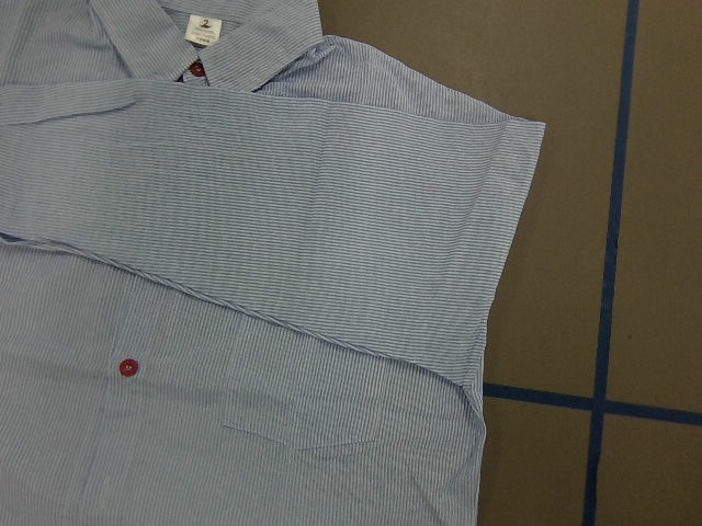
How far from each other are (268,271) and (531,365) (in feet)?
0.714

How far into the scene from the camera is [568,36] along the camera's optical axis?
0.440 m

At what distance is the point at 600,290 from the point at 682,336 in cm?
7.6

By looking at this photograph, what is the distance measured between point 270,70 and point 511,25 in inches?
8.32

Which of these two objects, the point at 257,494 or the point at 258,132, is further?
the point at 258,132

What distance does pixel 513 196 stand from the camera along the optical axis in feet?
1.324

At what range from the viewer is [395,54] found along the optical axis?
42.6cm

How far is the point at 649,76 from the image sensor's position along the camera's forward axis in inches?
17.32

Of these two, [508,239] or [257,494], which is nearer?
[257,494]

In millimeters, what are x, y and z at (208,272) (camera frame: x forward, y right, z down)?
(387, -109, 8)

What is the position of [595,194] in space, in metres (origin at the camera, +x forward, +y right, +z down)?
(0.421, 0.201, -0.056)

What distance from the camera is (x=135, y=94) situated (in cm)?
39.9

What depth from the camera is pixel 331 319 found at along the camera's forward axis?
1.262 ft

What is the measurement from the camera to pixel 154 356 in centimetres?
37.4

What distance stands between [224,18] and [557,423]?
420 mm

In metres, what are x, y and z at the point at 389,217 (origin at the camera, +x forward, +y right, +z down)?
(0.400, 0.030, -0.035)

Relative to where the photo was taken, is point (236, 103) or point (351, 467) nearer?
point (351, 467)

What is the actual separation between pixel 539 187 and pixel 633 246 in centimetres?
9.1

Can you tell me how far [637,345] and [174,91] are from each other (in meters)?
0.420

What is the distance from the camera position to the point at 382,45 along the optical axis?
42.7 cm

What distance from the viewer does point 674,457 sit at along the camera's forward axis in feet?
1.294
